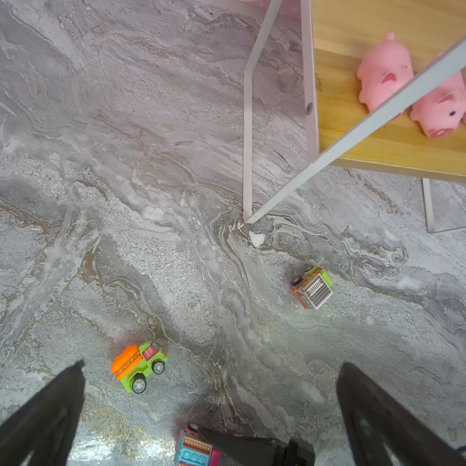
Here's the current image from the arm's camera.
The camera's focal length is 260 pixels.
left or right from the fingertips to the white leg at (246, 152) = Right.
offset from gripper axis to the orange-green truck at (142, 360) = 6.7 centimeters to the left and 13.5 centimeters down.
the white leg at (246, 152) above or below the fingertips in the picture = Above.
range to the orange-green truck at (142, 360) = 25.6 centimeters.
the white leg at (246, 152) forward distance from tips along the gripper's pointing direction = 28.9 centimeters.
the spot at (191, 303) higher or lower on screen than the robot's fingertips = Higher.
